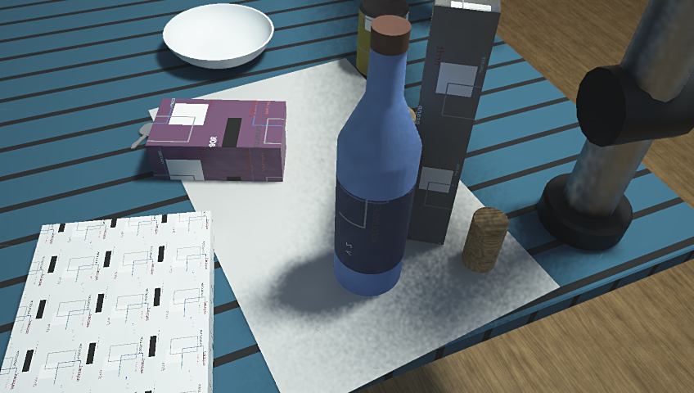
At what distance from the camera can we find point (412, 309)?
0.602 m

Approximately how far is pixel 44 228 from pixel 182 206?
0.152m

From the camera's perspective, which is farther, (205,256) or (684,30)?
(205,256)

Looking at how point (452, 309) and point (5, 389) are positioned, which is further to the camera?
point (452, 309)

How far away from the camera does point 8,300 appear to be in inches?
23.45

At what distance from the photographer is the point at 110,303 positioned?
1.829 ft

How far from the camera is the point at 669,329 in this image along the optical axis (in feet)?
5.355

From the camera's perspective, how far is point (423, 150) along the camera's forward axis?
0.568 m

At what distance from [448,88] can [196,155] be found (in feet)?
1.099

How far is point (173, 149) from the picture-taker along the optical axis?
687 millimetres

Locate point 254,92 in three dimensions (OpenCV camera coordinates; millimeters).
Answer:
(-140, -159, 862)

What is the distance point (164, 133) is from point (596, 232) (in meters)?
0.525

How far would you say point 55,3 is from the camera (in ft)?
3.380

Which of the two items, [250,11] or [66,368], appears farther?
[250,11]

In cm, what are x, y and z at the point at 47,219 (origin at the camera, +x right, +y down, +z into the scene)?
(-35.6, 2.8, 67.4)

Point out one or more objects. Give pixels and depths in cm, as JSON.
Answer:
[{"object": "bottle", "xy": [376, 169], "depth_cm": 47.8}, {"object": "box", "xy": [218, 140], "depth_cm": 69.2}, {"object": "bowl", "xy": [218, 35], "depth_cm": 96.4}, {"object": "cylinder", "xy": [484, 239], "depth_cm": 59.7}]

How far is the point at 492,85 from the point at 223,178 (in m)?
0.452

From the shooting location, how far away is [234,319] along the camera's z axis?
1.931 ft
